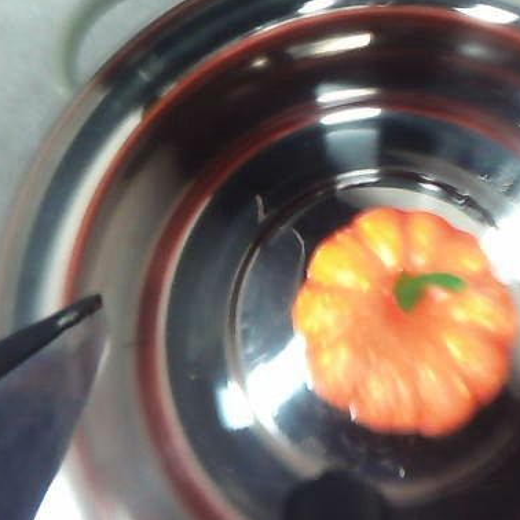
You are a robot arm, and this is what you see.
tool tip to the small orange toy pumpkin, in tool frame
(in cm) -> Right: 2.7 centimeters; down: 3.8 centimeters; forward: 5.4 centimeters
